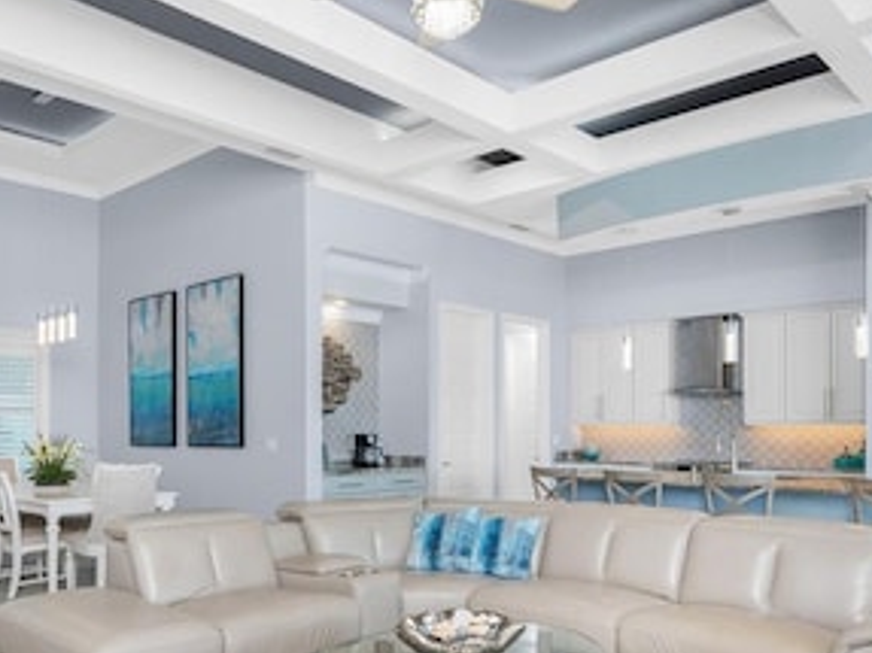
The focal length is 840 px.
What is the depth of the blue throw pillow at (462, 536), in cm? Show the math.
Edge pixels: (465, 507), (452, 573)
Real size: about 36.1 cm
Size in pixels = sqrt((465 - 452)^2 + (573 - 507)^2) = 67 px
Depth = focal length * real size / size in pixels = 840 * 36.1 / 67 = 452.6 cm
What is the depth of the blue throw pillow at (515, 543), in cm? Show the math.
Edge pixels: (525, 516), (513, 579)
Real size: about 33.5 cm
Size in pixels = sqrt((525 - 513)^2 + (579 - 516)^2) = 64 px
Depth = focal length * real size / size in pixels = 840 * 33.5 / 64 = 439.7 cm
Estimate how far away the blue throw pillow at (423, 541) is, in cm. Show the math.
Edge pixels: (429, 510), (421, 572)
Real size: about 34.2 cm
Size in pixels = sqrt((429 - 421)^2 + (572 - 510)^2) = 63 px
Depth = focal length * real size / size in pixels = 840 * 34.2 / 63 = 456.0 cm
